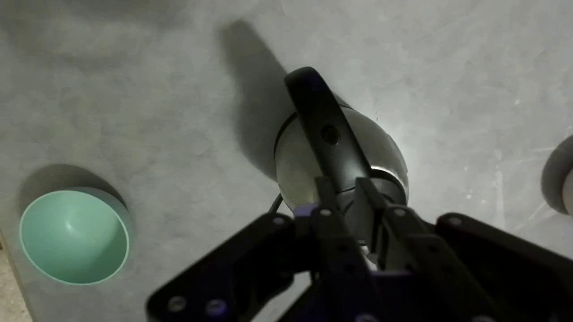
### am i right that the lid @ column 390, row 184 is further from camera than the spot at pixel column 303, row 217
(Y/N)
Y

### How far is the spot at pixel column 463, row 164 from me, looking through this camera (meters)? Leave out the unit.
0.548

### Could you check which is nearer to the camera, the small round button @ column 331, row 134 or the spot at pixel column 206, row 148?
small round button @ column 331, row 134

